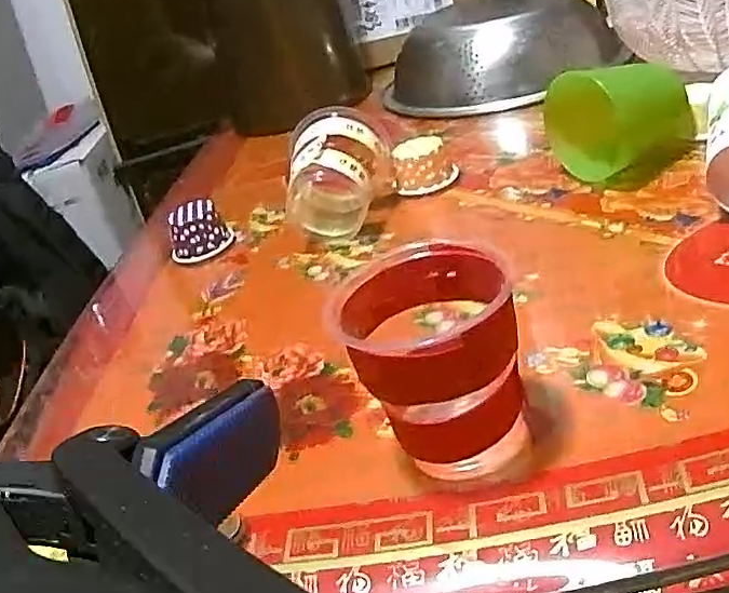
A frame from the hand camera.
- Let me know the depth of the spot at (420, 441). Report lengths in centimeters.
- It's about 31.1 centimeters away.
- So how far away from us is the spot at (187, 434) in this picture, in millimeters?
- I'd estimate 110 millimeters.
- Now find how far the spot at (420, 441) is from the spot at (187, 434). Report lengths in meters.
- Straight line: 0.209 meters.
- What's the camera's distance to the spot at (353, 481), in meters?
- The depth is 0.339 meters.
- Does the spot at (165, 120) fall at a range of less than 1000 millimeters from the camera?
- No.
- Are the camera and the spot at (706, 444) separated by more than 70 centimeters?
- No.
